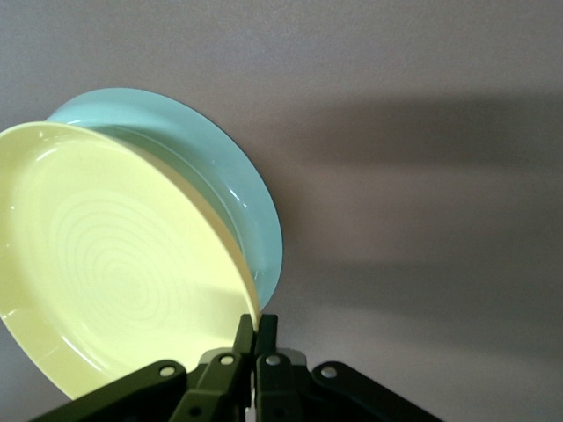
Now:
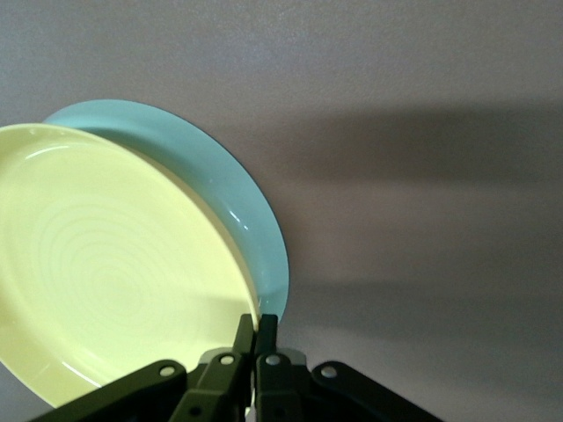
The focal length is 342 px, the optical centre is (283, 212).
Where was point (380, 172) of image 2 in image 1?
[362, 154]
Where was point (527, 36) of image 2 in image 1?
[487, 34]
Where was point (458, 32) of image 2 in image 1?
[429, 30]
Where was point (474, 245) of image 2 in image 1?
[445, 219]
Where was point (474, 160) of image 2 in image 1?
[444, 143]
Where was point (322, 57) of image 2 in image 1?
[311, 51]
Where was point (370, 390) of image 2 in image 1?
on the gripper
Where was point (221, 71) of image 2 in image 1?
[221, 63]
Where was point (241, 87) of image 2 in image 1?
[239, 77]
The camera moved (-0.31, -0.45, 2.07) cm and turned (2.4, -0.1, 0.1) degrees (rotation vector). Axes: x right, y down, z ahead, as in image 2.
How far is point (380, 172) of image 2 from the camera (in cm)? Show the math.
In image 1: (362, 154)
Lens distortion: small
Corrected for the turn = (362, 154) rotated by (-2.4, 0.1, -0.1) degrees = (362, 168)
Disparity in x = 362 - 380 = -18 px
Pixels from centre = 362 - 283 = 79 px
Depth = (focal length * move right - pixels from centre * move ahead) / disparity = (342 * (-0.31) - 79 * 2.07) / (-18) = (-106.02 - 163.53) / (-18) = -269.55 / (-18) = 15.0 cm
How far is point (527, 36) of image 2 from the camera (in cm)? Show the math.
In image 1: (487, 34)
Lens distortion: small
Corrected for the turn = (487, 34) rotated by (-2.4, 0.1, -0.1) degrees = (483, 51)
Disparity in x = 483 - 527 = -44 px
Pixels from centre = 483 - 283 = 200 px
Depth = (focal length * move right - pixels from centre * move ahead) / disparity = (342 * (-0.31) - 200 * 2.07) / (-44) = (-106.02 - 414) / (-44) = -520.02 / (-44) = 11.8 cm
